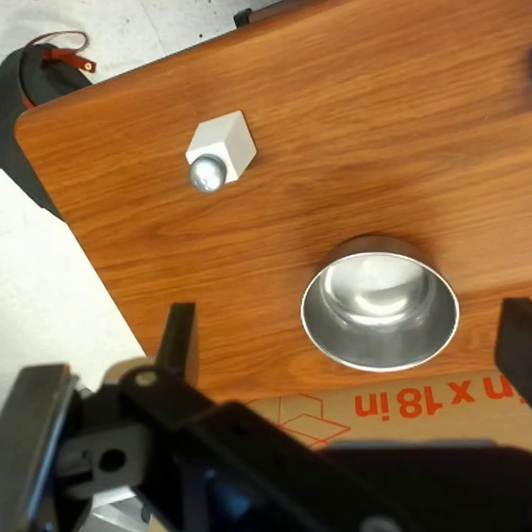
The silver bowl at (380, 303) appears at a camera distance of 0.48 meters.
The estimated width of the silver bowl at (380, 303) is 0.11 meters.
